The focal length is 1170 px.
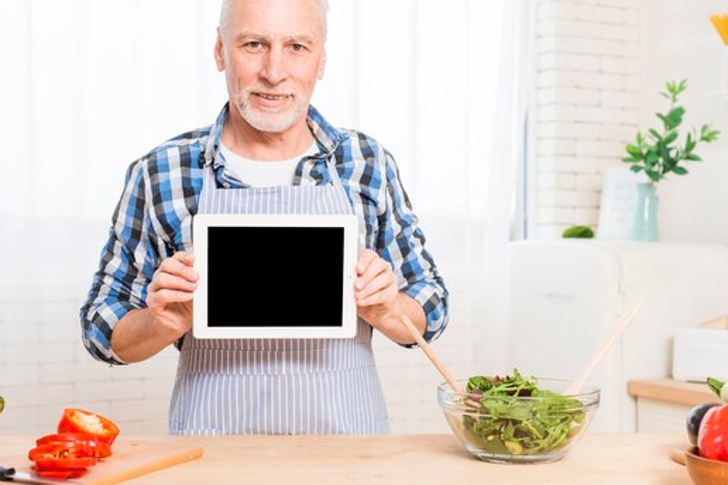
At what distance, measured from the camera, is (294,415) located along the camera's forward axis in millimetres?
2549

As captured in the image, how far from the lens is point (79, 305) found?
153 inches

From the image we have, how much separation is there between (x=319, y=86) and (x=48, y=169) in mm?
1039

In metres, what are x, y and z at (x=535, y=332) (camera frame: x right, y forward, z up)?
(0.63, 4.31, -0.33)

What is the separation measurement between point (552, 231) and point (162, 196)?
2.42 m

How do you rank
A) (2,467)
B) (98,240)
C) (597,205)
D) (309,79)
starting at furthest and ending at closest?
(597,205) > (98,240) > (309,79) > (2,467)

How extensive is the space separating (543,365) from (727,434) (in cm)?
255

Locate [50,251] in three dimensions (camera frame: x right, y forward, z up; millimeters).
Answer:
(-1042, 3859, -31)

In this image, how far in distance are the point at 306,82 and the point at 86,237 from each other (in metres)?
1.55

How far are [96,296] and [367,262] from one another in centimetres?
71

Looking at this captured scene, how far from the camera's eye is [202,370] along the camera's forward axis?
2.55 metres

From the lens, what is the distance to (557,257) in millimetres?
4182

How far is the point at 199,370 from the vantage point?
2.55 meters

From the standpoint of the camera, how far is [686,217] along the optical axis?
183 inches

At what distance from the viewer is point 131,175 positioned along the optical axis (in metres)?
2.70

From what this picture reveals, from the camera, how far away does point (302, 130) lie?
2.73 m

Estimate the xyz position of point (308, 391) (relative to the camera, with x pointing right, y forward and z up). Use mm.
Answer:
(-122, 2562, -326)

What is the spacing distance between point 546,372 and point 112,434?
99.0 inches

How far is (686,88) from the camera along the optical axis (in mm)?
4638

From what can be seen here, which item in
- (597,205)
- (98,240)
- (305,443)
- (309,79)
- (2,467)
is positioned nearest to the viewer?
(2,467)

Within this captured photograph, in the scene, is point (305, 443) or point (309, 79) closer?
point (305, 443)

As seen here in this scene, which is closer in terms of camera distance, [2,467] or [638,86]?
[2,467]

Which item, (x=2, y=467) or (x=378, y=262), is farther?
(x=378, y=262)
